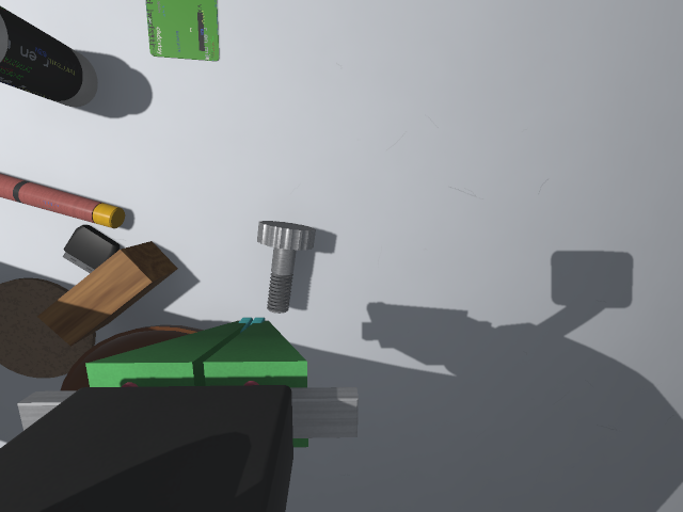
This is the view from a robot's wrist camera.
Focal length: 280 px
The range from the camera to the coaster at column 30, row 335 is 26.5 centimetres.
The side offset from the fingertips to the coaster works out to 24.2 centimetres to the left.
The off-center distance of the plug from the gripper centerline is 17.2 centimetres to the left.
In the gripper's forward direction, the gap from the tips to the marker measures 10.3 centimetres.
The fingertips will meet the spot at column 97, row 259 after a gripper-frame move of 16.6 centimetres to the left, 1.1 centimetres up and 11.4 centimetres forward.
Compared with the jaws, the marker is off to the left.
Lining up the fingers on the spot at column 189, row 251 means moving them 9.2 centimetres to the left and 1.6 centimetres up.
